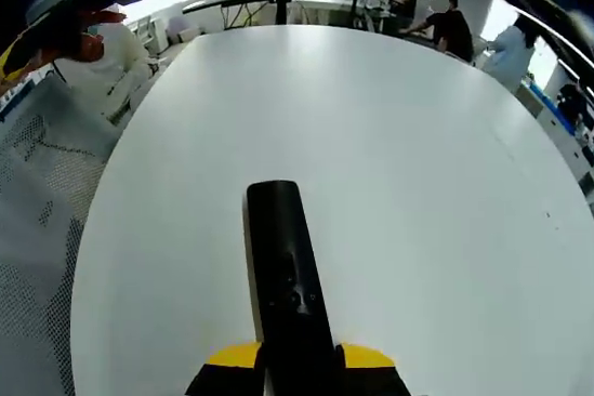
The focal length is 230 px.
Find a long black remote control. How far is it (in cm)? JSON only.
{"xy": [300, 351], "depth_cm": 10.5}
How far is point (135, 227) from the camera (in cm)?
15.4
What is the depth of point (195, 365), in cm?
11.5
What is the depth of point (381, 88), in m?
0.27
